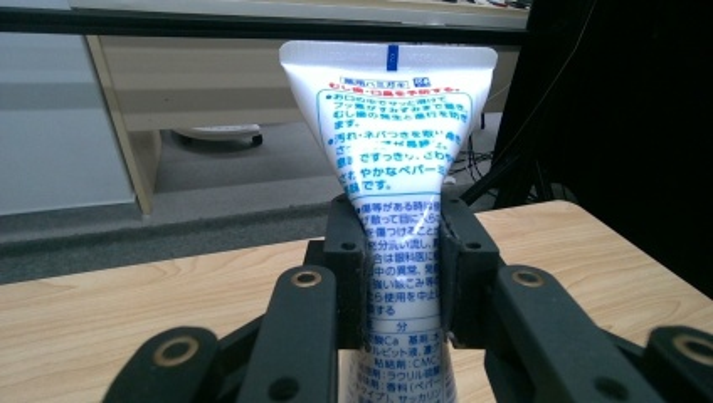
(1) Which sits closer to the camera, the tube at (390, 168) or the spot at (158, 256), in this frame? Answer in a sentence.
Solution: In this photo, of the tube at (390, 168) and the spot at (158, 256), the one closer to the camera is the tube at (390, 168).
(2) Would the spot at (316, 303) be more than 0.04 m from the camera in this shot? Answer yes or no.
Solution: yes
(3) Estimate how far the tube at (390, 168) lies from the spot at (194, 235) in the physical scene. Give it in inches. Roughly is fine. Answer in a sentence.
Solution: The tube at (390, 168) lies at a distance from the spot at (194, 235) of about 53 in.
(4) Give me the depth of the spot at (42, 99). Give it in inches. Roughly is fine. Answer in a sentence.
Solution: The spot at (42, 99) has a depth from the camera of 41 in.
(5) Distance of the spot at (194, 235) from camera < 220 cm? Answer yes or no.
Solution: yes
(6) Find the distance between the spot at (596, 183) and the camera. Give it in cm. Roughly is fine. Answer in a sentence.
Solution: Seen from the camera, the spot at (596, 183) lies at a depth of 109 cm.
